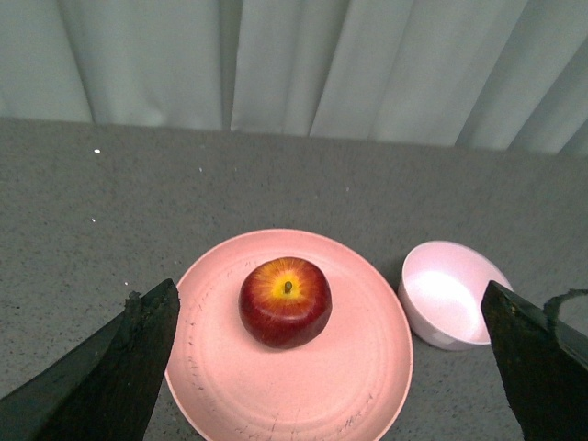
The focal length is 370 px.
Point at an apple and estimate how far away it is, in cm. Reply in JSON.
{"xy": [285, 296], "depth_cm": 29.5}
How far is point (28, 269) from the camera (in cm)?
35.7
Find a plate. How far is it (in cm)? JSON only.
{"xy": [337, 386], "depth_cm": 32.2}
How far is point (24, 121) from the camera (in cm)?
51.0
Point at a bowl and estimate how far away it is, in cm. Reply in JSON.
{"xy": [446, 275], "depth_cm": 42.2}
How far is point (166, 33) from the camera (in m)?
0.453
